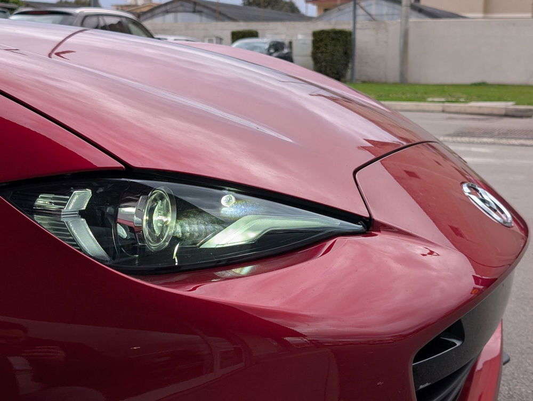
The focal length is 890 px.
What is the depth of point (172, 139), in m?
0.940
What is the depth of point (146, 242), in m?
0.892
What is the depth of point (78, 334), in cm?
83.2
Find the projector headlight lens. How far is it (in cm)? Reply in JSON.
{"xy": [159, 219], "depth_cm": 90.5}
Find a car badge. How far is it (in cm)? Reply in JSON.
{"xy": [487, 204], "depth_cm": 112.0}
